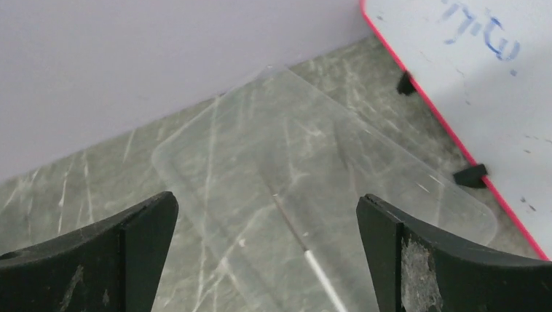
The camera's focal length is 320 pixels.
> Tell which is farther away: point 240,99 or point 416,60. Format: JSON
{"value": "point 240,99"}
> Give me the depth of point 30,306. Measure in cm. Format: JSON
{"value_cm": 6.3}
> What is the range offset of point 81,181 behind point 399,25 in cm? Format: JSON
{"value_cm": 8.5}
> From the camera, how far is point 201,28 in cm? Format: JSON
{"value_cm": 42.7}
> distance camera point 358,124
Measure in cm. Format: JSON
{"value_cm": 42.1}
